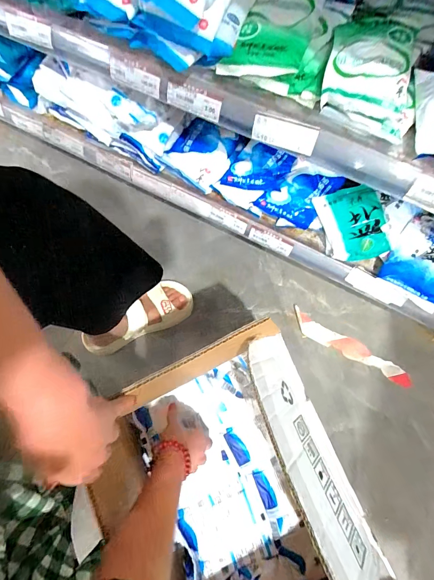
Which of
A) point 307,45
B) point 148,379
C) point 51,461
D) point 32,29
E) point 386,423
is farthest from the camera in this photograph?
point 386,423

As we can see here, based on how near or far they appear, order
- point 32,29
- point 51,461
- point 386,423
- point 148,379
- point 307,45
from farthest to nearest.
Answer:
point 386,423 > point 32,29 > point 307,45 > point 148,379 > point 51,461

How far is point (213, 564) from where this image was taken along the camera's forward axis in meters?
0.489

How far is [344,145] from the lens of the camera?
1.422 feet

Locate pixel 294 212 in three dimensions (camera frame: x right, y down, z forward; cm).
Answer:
(14.3, -14.3, 57.0)

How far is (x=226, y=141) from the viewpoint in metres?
0.622

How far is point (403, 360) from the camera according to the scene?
2.171 feet

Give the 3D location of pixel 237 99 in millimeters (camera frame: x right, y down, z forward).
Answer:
(29, -274, 443)

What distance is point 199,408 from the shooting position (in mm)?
531

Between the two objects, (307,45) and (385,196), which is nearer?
(307,45)

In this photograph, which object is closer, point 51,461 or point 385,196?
point 51,461

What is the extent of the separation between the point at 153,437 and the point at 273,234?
0.428 m

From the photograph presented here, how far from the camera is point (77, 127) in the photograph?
2.134 ft

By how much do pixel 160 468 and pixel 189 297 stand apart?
0.359 metres

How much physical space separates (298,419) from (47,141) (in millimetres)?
785

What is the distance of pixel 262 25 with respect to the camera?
397 mm

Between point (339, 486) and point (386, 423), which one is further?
point (386, 423)

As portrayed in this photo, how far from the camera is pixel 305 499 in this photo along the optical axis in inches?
14.03

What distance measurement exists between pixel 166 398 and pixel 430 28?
0.706 metres

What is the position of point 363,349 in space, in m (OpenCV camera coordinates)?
(0.318, 0.129, 0.671)

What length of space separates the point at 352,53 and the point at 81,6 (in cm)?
38.5

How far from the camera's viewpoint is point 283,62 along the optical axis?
38.9cm

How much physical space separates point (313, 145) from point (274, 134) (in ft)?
0.191
